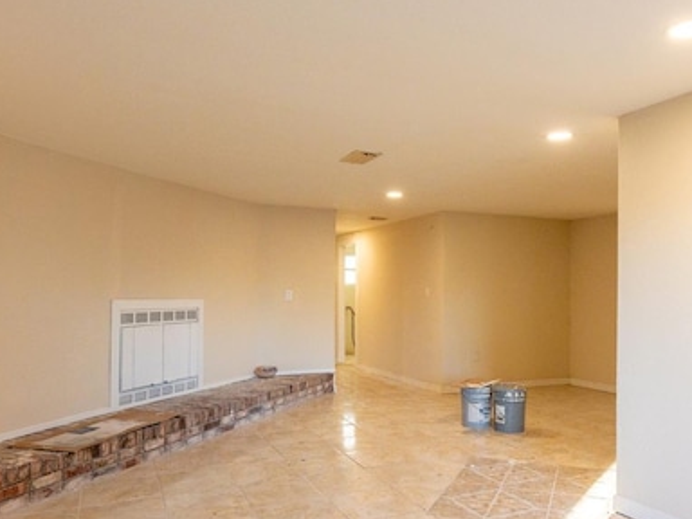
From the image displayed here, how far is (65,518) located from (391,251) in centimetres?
569

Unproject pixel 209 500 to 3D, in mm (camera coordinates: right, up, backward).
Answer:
(-805, -1442, -3440)

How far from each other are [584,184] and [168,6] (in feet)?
13.6

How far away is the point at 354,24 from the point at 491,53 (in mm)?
622

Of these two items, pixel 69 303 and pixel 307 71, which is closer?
pixel 307 71

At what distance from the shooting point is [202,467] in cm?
410

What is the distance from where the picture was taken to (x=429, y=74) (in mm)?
2725

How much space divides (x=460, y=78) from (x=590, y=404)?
480cm

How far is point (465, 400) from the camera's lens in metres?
5.26

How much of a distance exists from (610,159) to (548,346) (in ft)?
12.8

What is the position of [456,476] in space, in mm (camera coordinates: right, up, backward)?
(761, -1485, -3804)

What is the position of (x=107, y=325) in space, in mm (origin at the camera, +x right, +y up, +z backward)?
(-1915, -542, -4794)

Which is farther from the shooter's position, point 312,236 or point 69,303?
point 312,236

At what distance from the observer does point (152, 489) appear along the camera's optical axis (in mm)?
3651

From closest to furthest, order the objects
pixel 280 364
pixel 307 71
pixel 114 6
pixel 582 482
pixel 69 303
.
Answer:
pixel 114 6 → pixel 307 71 → pixel 582 482 → pixel 69 303 → pixel 280 364

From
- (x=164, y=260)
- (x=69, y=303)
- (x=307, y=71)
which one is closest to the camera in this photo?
(x=307, y=71)

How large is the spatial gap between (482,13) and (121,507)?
318 centimetres

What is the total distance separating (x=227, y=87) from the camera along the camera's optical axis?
2.97 meters

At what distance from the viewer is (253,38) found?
7.91 feet

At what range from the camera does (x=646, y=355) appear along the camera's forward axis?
2961 millimetres

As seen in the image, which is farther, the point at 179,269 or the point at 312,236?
the point at 312,236

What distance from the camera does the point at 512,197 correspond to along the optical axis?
5982 mm

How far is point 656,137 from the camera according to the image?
2.96 m
